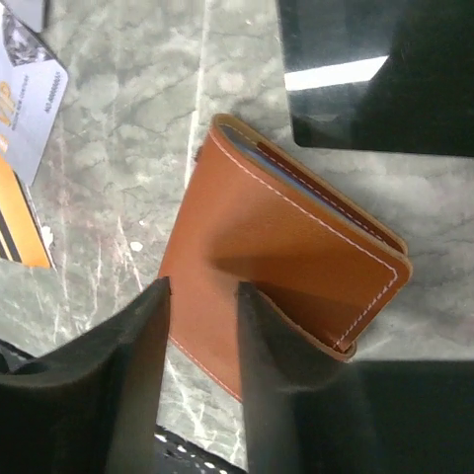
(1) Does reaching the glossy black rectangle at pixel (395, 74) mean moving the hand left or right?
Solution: Right!
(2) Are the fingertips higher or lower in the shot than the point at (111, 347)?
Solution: The fingertips are higher in the shot.
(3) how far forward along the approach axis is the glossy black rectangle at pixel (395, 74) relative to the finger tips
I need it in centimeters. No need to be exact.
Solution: Something like 2 cm.
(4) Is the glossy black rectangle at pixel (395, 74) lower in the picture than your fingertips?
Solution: No.
